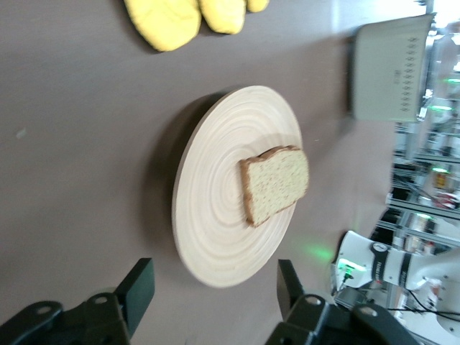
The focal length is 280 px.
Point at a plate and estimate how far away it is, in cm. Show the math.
Position in the image: (223, 251)
Edges: (223, 287), (247, 87)
Span in the image = √((247 - 223)² + (287 - 87)²) = 201 px
Physical span ≈ 28.4 cm
Distance from the camera = focal length × physical span / span in the image = 280 × 28.4 / 201 = 39.6 cm
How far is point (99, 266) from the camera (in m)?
0.302
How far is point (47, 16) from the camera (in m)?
0.228
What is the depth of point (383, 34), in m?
0.658
